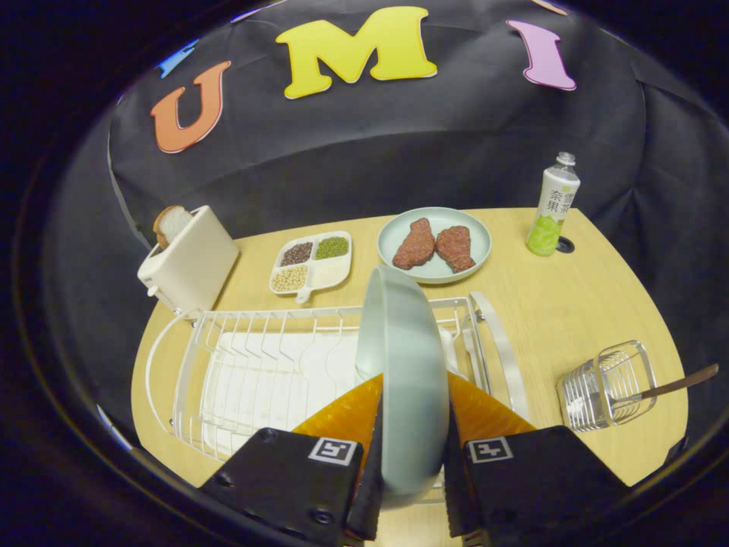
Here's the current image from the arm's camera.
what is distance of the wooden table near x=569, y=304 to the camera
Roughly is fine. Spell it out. Twenty-nine centimetres.
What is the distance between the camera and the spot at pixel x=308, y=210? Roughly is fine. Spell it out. Sixty-four centimetres.
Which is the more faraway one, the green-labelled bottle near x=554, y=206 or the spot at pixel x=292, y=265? The spot at pixel x=292, y=265.
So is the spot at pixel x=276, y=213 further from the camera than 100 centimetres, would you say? No.
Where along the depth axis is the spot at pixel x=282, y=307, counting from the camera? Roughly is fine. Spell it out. Forty-one centimetres.
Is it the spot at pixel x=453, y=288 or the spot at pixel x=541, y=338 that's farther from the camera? The spot at pixel x=453, y=288.
